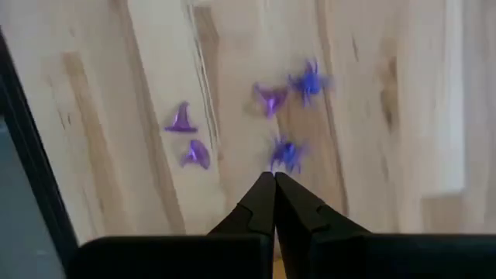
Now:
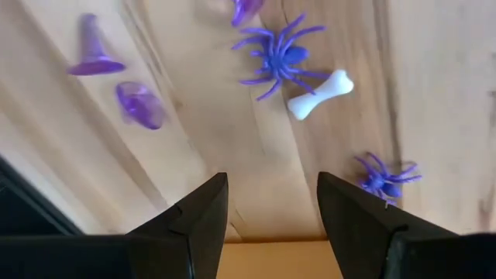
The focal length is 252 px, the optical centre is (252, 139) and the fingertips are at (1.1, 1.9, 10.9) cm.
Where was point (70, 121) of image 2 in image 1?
[139, 162]
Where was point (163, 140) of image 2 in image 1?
[204, 180]
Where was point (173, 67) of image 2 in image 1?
[224, 136]
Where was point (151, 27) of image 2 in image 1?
[220, 113]
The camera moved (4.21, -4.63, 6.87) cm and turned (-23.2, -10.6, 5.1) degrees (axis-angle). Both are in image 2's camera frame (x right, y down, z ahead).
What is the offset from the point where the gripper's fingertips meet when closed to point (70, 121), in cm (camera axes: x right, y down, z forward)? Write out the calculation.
Same point in image 1: (139, 162)
Lens distortion: small
Without the rotation = (139, 162) rotated by (23.2, 10.6, -5.1) degrees = (186, 67)
Shift in x = 186 - 70 = 116 px
Pixels from centre = 186 - 252 = -66 px
Depth = (focal length * move right - pixels from centre * move ahead) / shift = (252 * 4.21 - (-66) * 6.87) / 116 = (1060.92 - (-453.42)) / 116 = 1514.34 / 116 = 13.1 cm
Right of the camera = (x - centre x) * depth / focal length = (70 - 252) * 13.1 / 252 = -9.5 cm
Down from the camera = (y - centre y) * depth / focal length = (121 - 139) * 13.1 / 252 = -0.9 cm
Offset = (right, down, depth) - fingertips = (-9.5, -0.9, 13.1) - (1.1, 1.9, 10.9) = (-10.6, -2.8, 2.2) cm
Between the fingers? no
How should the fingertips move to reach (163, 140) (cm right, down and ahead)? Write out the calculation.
Same point in image 1: (204, 180)
Lens distortion: small
Without the rotation = (204, 180) rotated by (23.2, 10.6, -5.1) degrees = (251, 78)
Shift in x = 251 - 163 = 88 px
Pixels from centre = 251 - 252 = -1 px
Depth = (focal length * move right - pixels from centre * move ahead) / shift = (252 * 4.21 - (-1) * 6.87) / 88 = (1060.92 - (-6.87)) / 88 = 1067.79 / 88 = 12.1 cm
Right of the camera = (x - centre x) * depth / focal length = (163 - 252) * 12.1 / 252 = -4.3 cm
Down from the camera = (y - centre y) * depth / focal length = (140 - 139) * 12.1 / 252 = 0.0 cm
Offset = (right, down, depth) - fingertips = (-4.3, 0.0, 12.1) - (1.1, 1.9, 10.9) = (-5.4, -1.9, 1.2) cm
Between the fingers? no
